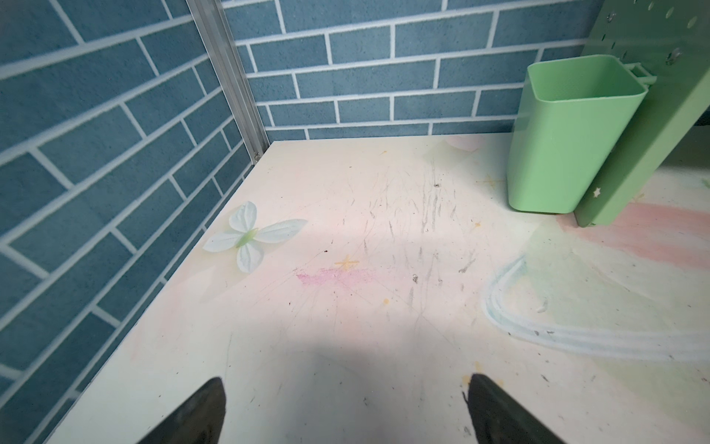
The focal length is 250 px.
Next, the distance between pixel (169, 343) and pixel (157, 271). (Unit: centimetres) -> 14.8 cm
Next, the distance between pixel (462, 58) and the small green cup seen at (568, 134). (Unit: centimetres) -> 23.4 cm
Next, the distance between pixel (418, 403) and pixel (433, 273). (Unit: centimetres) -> 10.1 cm
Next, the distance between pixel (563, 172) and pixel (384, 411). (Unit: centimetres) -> 22.7 cm
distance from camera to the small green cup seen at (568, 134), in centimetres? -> 18.7 cm
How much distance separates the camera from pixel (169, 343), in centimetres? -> 22.1 cm
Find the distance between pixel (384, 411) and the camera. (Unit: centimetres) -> 16.4 cm
